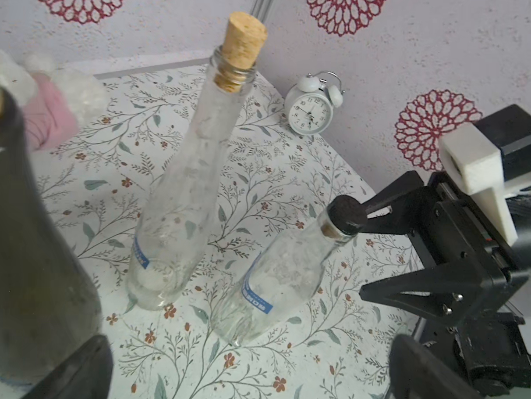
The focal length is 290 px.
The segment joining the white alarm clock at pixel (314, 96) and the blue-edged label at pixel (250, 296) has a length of 47.5 centimeters.
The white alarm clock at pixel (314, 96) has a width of 13.0 centimeters.
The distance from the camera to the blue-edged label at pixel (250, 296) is 29.5 centimeters.
